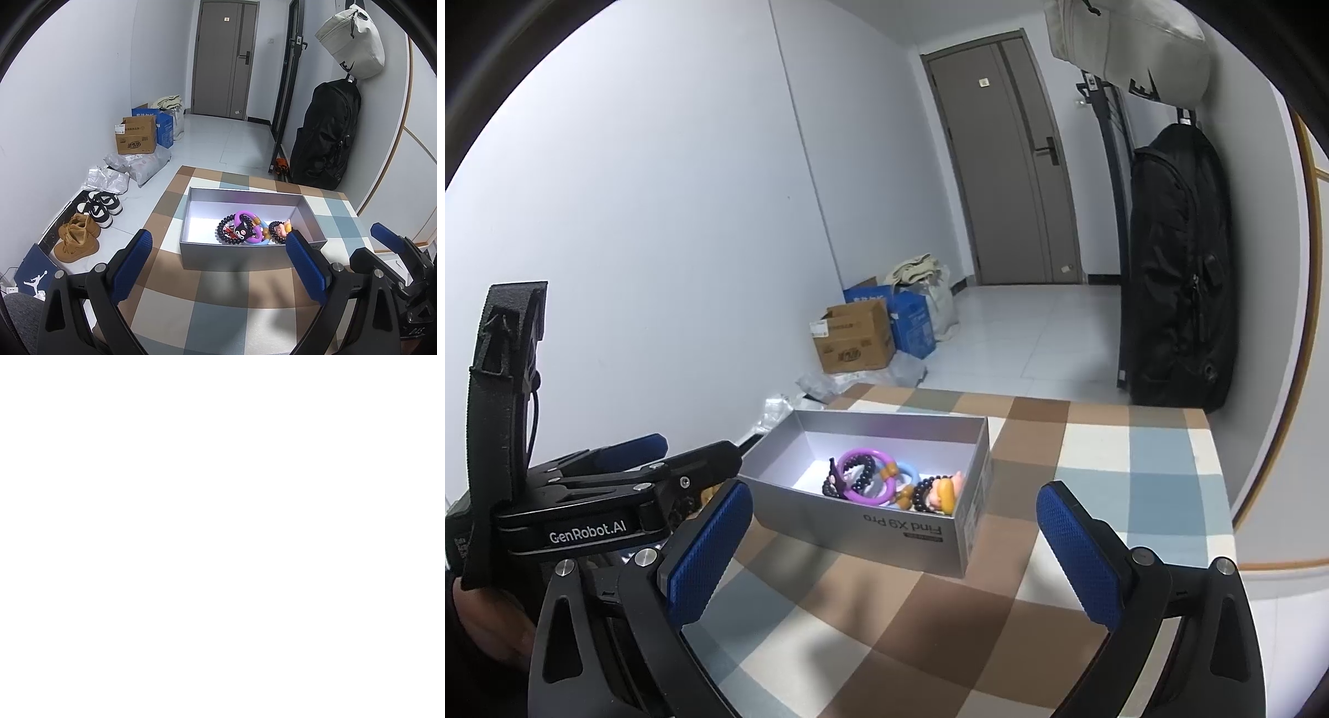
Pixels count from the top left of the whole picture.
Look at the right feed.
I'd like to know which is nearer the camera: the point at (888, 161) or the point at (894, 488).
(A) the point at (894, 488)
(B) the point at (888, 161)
A
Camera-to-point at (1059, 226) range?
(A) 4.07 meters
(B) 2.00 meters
B
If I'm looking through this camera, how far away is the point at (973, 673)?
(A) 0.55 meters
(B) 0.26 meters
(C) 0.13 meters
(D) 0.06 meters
C
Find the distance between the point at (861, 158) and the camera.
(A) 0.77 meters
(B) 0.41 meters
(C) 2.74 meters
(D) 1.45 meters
D
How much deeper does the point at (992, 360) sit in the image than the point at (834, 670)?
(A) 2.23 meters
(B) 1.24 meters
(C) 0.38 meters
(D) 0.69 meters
B
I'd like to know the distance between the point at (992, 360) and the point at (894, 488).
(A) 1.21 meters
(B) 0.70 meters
A
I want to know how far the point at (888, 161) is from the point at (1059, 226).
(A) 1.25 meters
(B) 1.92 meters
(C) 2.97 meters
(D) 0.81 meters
A
